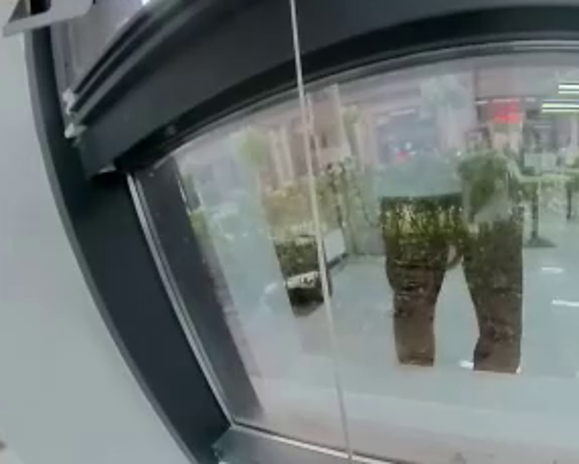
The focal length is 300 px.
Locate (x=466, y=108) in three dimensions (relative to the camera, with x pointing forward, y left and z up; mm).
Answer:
(277, -162, 131)

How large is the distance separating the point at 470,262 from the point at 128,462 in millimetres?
662

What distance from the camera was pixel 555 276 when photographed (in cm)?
24.8

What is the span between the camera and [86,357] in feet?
1.516

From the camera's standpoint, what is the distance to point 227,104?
0.350 m

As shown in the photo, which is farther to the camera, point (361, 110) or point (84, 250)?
point (84, 250)

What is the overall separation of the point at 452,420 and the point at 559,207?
12.72 inches

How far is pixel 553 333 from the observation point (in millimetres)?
252

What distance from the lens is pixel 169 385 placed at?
0.522m

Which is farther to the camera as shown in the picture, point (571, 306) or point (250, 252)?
point (250, 252)

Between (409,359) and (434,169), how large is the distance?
0.247 meters

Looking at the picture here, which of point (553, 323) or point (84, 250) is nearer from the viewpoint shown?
point (553, 323)

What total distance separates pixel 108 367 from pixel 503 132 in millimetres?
652

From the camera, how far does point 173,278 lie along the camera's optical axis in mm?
571

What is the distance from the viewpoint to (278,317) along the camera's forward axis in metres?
0.485

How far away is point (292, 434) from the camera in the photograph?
50.9 centimetres

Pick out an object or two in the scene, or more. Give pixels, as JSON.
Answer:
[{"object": "cord", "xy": [310, 185]}]

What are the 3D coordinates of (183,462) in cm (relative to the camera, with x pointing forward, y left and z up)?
(52.7, 25.3, -45.7)
